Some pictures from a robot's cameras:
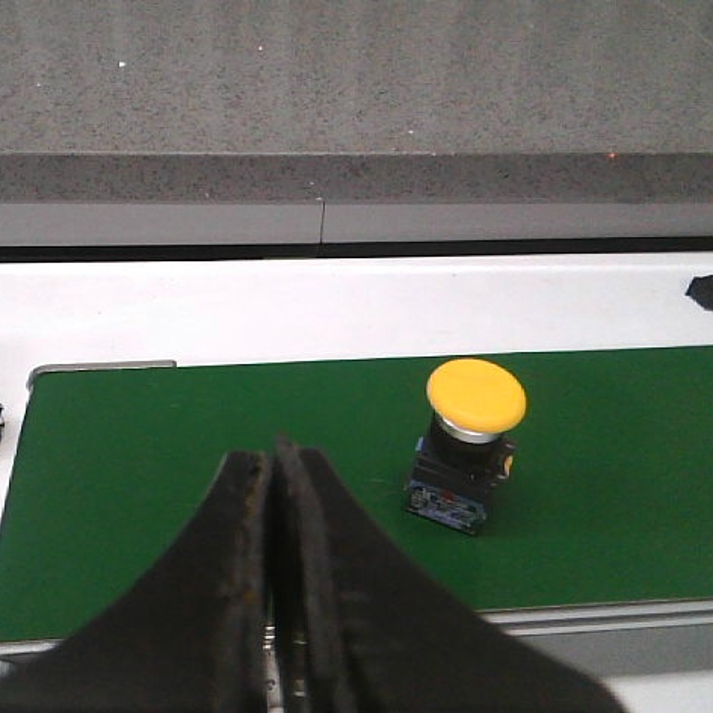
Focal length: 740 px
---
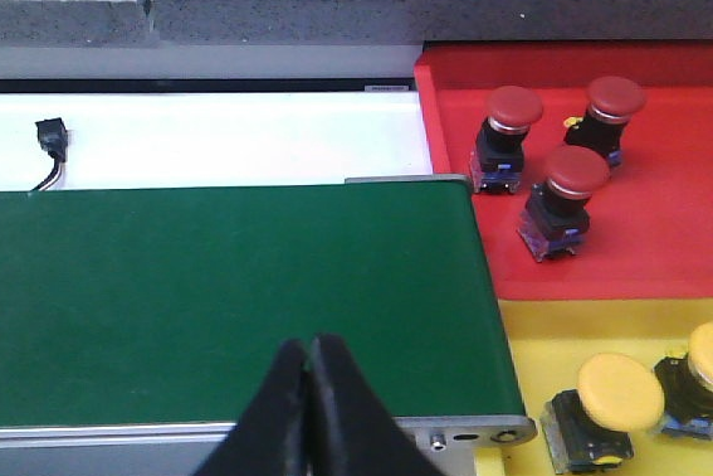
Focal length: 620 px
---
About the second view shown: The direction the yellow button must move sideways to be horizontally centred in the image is left.
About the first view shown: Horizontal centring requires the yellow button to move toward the left.
